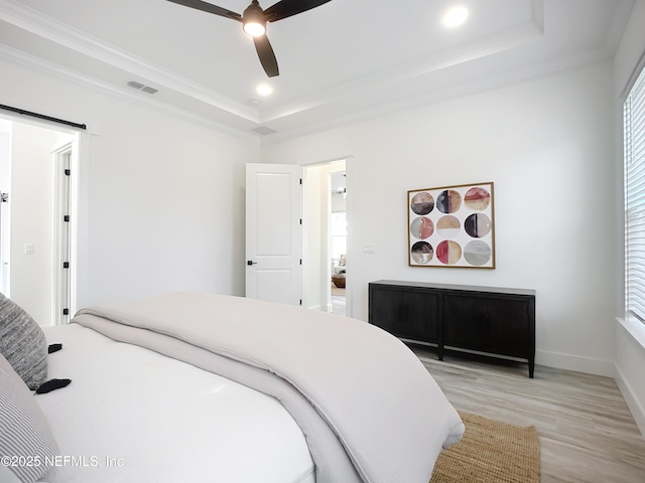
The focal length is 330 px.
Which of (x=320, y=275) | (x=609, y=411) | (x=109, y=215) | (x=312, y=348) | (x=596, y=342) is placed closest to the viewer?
(x=312, y=348)

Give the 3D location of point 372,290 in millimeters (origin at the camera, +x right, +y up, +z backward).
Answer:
(545, -534, -3615)

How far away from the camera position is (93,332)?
1.65 metres

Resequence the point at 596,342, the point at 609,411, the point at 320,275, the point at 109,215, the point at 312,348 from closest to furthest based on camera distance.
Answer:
the point at 312,348
the point at 609,411
the point at 596,342
the point at 109,215
the point at 320,275

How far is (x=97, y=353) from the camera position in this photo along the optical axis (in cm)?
130

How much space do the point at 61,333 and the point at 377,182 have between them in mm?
3280

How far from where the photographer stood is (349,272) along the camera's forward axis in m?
4.18

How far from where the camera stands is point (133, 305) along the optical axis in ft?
6.32

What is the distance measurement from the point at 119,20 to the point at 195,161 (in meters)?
1.74

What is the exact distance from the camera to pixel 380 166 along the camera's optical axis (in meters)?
3.98

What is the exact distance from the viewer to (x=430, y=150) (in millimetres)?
3643

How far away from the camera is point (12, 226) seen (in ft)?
12.8

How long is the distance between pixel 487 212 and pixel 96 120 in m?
3.97

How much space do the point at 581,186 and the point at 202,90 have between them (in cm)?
387

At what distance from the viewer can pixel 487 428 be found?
200cm

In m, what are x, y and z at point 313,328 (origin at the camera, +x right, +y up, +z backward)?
(-0.04, -0.39, -1.46)

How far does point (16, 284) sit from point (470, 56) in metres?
5.44

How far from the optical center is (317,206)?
5.35 m

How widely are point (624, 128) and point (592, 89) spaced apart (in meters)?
0.60

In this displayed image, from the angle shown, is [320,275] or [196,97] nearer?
[196,97]

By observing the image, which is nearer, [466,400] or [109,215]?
[466,400]

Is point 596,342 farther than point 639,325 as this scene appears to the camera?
Yes

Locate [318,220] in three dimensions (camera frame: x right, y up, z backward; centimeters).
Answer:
(-6, 34, -538)
